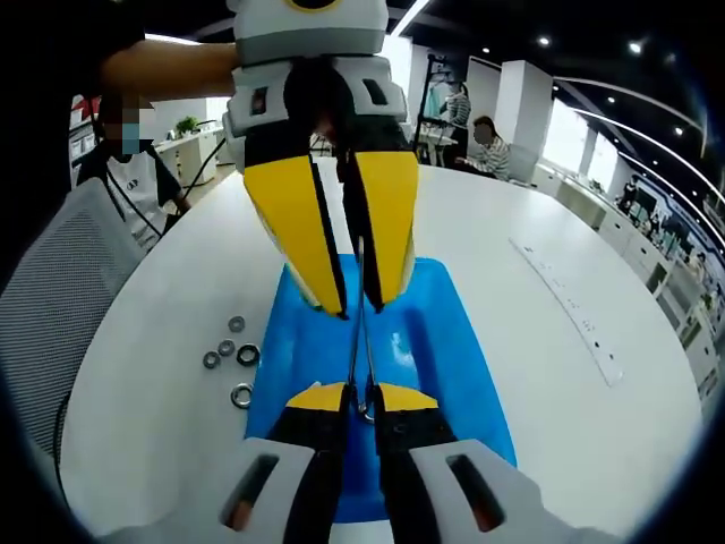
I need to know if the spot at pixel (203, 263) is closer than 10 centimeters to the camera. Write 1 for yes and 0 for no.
0

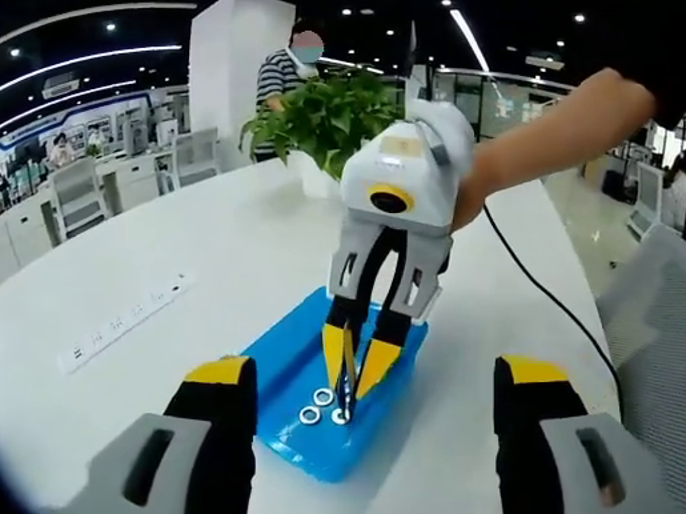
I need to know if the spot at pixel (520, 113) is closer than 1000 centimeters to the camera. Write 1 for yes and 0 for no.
1

